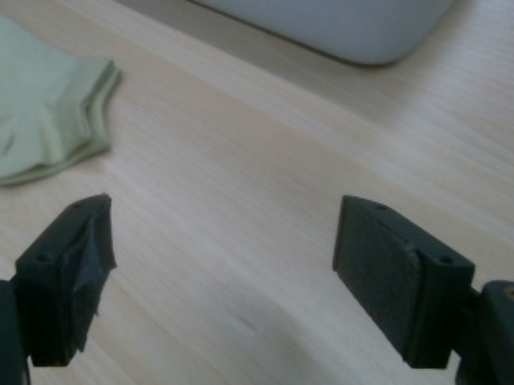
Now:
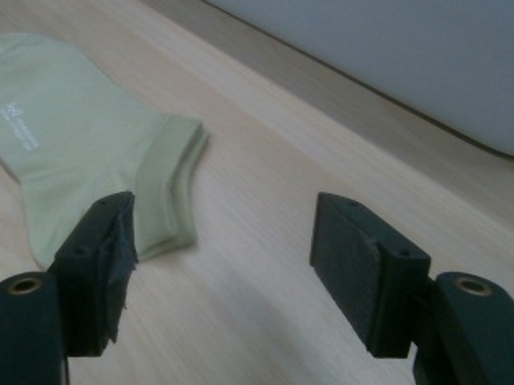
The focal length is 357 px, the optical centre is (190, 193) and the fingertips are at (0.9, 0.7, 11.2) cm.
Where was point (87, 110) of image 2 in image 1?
[15, 62]
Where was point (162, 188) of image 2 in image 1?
[77, 106]
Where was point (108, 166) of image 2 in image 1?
[34, 100]
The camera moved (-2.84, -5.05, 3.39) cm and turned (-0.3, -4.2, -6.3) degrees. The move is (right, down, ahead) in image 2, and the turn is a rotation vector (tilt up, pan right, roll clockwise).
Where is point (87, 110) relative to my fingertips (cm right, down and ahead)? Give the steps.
Same point in image 1: (15, 62)
Lens distortion: small
Without the rotation = (15, 62) rotated by (0.3, 4.2, 6.3) degrees = (61, 47)
Shift in y = 47 − 110 = -63 px
Pixels from centre = 47 − 193 = -146 px
Depth = (focal length × move down − pixels from centre × move ahead) / shift = (357 × (-5.05) − (-146) × 3.39) / (-63) = (-1802.85 − (-494.94)) / (-63) = -1307.91 / (-63) = 20.8 cm
Right of the camera = (x − centre x) × depth / focal length = (87 − 190) × 20.8 / 357 = -6.0 cm
Down from the camera = (y − centre y) × depth / focal length = (110 − 193) × 20.8 / 357 = -4.8 cm
From the fingertips = (right, down, depth) − fingertips = (-6.0, -4.8, 20.8) − (0.9, 0.7, 11.2) = (-6.9, -5.5, 9.6) cm
Between the fingers? no
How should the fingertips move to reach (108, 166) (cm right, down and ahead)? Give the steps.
Same point in image 1: (34, 100)
Lens distortion: small
Without the rotation = (34, 100) rotated by (0.3, 4.2, 6.3) degrees = (75, 86)
Shift in y = 86 − 166 = -80 px
Pixels from centre = 86 − 193 = -107 px
Depth = (focal length × move down − pixels from centre × move ahead) / shift = (357 × (-5.05) − (-107) × 3.39) / (-80) = (-1802.85 − (-362.73)) / (-80) = -1440.12 / (-80) = 18.0 cm
Right of the camera = (x − centre x) × depth / focal length = (108 − 190) × 18.0 / 357 = -4.1 cm
Down from the camera = (y − centre y) × depth / focal length = (166 − 193) × 18.0 / 357 = -1.4 cm
From the fingertips = (right, down, depth) − fingertips = (-4.1, -1.4, 18.0) − (0.9, 0.7, 11.2) = (-5.0, -2.1, 6.8) cm
Between the fingers? no
